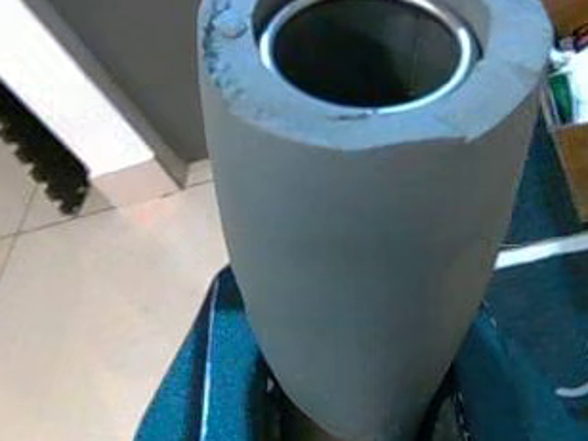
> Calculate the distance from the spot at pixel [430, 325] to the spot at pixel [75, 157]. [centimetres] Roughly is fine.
141
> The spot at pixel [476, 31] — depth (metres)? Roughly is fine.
0.06
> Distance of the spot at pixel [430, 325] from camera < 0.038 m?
no
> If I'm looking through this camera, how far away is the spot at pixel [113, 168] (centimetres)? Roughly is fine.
131
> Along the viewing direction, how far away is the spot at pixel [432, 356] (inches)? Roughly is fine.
3
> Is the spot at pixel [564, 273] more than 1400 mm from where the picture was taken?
no
